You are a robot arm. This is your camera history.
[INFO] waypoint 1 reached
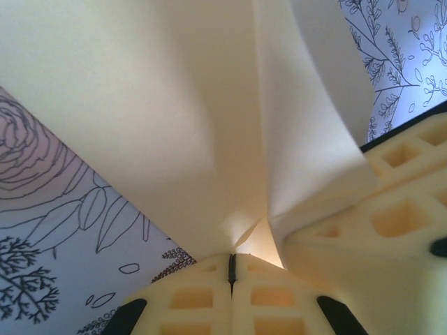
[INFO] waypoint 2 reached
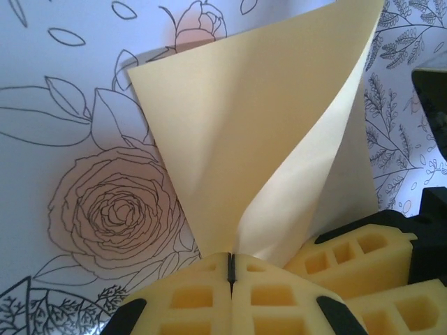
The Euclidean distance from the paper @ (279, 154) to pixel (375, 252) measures 2.1 in.
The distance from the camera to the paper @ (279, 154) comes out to 3.7 in.
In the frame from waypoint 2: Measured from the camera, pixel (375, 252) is 4.0 in away.
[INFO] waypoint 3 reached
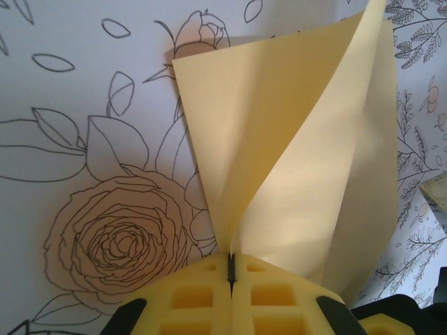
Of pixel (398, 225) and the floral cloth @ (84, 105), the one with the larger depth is pixel (398, 225).
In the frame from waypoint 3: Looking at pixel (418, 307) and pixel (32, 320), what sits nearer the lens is pixel (32, 320).
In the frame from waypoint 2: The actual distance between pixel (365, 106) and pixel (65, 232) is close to 5.2 in.
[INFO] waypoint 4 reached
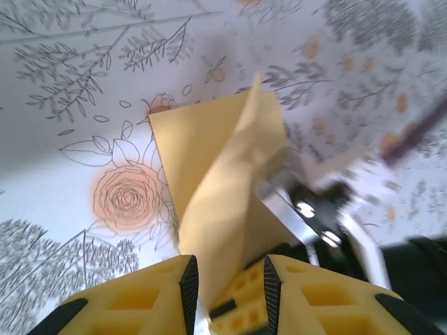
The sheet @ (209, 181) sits 6.2 in from the camera.
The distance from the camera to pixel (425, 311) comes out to 5.1 in.
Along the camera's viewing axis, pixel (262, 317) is 5.7 in out.
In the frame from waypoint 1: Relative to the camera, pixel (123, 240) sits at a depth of 2.9 in.
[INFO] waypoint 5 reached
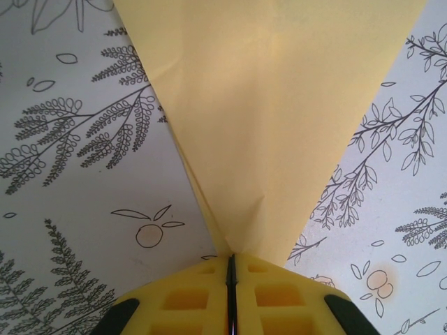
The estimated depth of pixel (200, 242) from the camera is 3.6 in.
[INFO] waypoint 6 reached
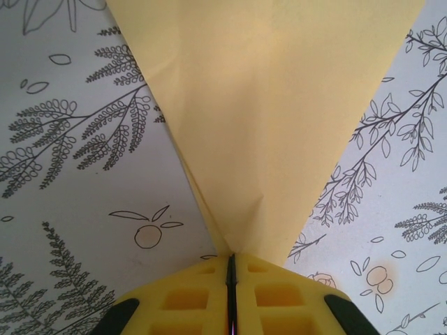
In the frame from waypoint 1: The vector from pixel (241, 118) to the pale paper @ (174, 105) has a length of 0.8 in.
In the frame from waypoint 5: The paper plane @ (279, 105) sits 3.5 in from the camera.
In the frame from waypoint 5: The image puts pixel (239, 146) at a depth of 3.5 in.
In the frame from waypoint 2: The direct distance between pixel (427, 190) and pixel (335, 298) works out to 3.5 in.
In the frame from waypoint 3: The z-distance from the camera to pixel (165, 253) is 3.2 in.
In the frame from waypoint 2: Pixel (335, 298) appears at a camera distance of 2.4 in.
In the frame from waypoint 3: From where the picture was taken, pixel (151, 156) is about 2.9 in away.
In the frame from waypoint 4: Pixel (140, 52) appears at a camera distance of 6.3 in.
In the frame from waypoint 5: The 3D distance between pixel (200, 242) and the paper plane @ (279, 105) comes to 2.1 in.
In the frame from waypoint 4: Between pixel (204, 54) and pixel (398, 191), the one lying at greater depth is pixel (398, 191).
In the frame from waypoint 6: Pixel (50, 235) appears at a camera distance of 3.2 in.
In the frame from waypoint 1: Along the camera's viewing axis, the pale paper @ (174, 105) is 2.8 in out.
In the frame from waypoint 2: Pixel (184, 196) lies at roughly 3.5 in from the camera.
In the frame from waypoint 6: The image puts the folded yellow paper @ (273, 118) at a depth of 3.5 in.
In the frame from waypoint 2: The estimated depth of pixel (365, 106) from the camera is 5.1 in.
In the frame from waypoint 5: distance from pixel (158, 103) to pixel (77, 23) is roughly 1.2 in
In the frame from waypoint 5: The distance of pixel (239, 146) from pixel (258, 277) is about 1.6 in.
